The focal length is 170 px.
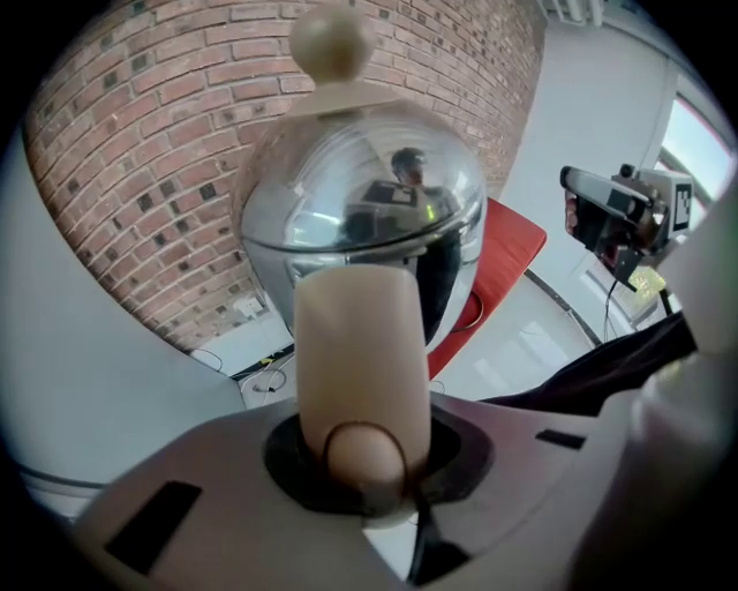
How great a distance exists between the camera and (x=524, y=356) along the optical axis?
0.972 m

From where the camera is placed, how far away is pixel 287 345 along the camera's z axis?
91.9 centimetres

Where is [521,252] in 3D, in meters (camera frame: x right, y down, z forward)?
(0.521, -0.151, 0.476)

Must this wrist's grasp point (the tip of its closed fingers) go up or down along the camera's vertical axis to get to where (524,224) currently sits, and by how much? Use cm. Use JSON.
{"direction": "up", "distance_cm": 39.1}

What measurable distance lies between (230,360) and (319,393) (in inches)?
39.64

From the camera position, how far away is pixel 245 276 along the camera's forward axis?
0.570 metres

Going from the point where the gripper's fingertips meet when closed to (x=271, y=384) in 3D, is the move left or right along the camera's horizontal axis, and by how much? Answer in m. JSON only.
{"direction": "left", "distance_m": 0.564}

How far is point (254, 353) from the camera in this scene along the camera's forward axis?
0.806 m

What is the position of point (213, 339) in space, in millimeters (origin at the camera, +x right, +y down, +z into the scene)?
(-716, 201, 626)

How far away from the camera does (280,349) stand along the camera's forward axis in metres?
0.900

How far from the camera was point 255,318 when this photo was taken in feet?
2.352

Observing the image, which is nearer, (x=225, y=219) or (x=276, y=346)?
(x=225, y=219)

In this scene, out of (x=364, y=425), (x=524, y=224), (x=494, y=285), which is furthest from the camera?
(x=524, y=224)

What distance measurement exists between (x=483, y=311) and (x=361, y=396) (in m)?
0.362

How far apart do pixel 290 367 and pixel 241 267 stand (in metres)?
0.642

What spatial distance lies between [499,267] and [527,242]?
0.290 meters

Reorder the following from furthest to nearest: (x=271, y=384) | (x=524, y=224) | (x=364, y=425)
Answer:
1. (x=271, y=384)
2. (x=524, y=224)
3. (x=364, y=425)

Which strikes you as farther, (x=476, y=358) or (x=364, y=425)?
(x=476, y=358)

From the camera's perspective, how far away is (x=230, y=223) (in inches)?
16.62

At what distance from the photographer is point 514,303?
1220 mm

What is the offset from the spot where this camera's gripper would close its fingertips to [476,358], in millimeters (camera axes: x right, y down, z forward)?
(665, 340, 853)

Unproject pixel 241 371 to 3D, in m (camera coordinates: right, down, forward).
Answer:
(-0.716, 0.419, 0.796)

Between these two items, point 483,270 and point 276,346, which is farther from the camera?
point 276,346

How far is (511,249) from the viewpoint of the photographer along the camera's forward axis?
0.480m

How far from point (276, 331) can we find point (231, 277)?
1.257ft

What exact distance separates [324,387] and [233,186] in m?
0.582

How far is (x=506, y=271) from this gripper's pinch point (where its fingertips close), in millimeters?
491
